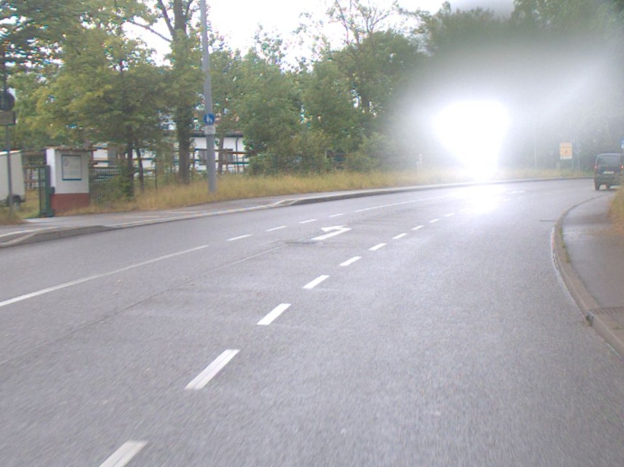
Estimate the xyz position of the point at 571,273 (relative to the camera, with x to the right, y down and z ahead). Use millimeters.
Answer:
(3349, 495, 14294)

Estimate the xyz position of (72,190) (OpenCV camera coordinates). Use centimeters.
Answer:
(-776, -136, 3689)

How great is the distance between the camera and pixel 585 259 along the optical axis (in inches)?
633

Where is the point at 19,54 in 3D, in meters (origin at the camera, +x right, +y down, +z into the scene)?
(-6.14, -3.60, 23.77)

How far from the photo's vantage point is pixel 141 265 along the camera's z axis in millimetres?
15767

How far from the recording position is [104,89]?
35.0 metres

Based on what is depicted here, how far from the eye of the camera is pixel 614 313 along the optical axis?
34.9 ft

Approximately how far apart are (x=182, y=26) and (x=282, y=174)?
1100 centimetres

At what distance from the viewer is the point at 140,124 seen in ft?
117

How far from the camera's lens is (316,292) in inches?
510

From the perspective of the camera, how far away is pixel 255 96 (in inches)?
2265

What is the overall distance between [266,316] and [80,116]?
26.7 meters

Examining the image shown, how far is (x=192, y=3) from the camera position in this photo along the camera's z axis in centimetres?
4374

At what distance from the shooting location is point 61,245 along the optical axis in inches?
755

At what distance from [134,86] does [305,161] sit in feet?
87.1

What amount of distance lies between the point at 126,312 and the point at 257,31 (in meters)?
48.3
